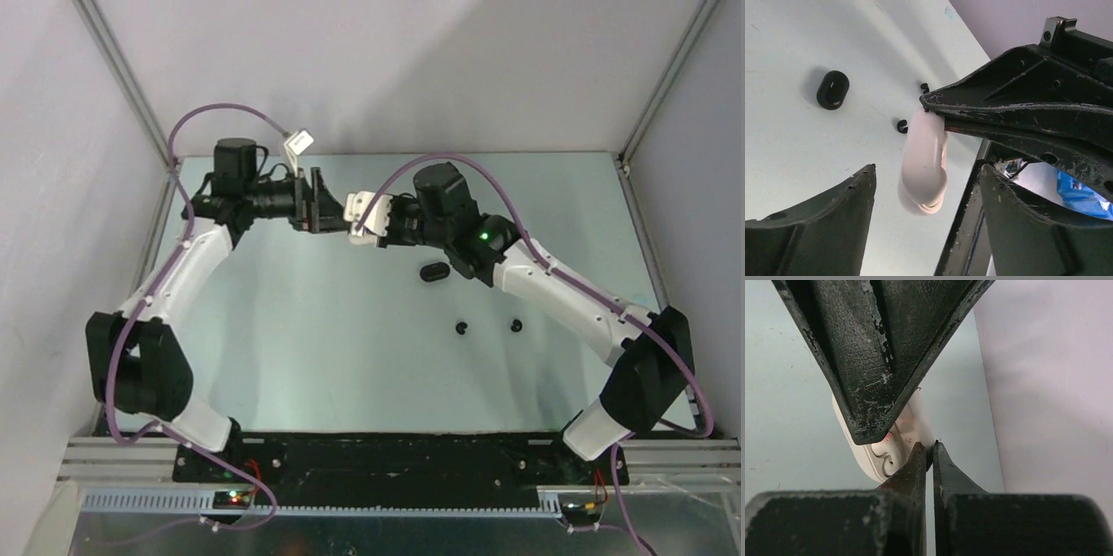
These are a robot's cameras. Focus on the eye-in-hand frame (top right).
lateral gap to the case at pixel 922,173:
Left 0.1 in.
